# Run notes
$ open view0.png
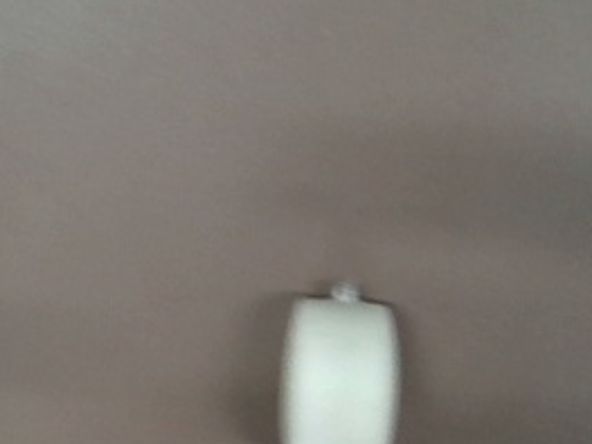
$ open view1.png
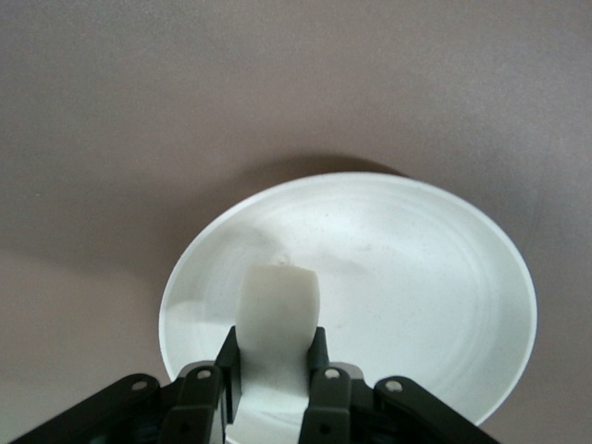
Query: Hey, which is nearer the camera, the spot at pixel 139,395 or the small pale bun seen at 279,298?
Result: spot at pixel 139,395
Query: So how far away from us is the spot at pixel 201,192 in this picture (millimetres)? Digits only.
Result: 186
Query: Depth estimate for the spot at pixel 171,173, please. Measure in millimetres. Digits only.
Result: 182
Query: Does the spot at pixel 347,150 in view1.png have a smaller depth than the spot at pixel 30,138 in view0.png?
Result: Yes
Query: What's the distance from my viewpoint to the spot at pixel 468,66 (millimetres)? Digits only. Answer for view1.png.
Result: 160
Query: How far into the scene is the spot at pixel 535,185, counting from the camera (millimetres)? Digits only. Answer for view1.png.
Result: 182
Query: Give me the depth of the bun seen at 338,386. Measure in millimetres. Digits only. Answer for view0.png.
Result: 287
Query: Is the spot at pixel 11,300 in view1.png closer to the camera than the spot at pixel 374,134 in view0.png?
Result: Yes
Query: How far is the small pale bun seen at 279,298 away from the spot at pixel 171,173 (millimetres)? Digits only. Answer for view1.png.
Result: 89
